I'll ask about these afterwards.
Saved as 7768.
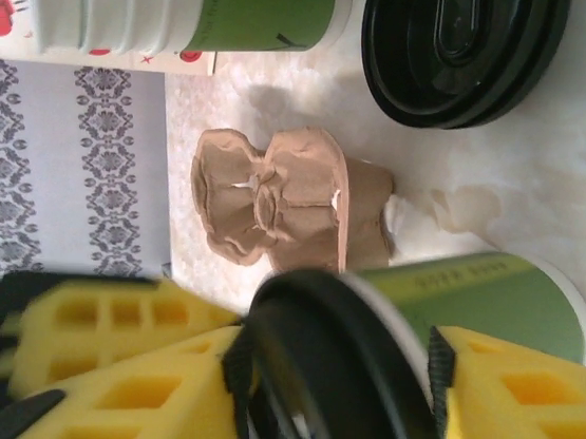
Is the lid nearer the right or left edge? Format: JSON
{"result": "right"}
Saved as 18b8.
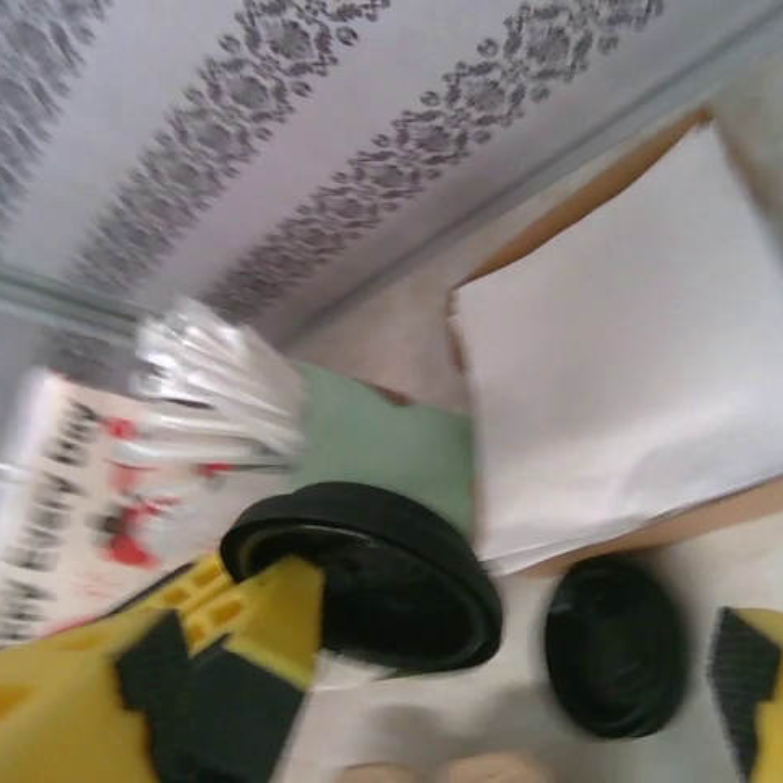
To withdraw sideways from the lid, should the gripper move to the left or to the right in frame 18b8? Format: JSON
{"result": "left"}
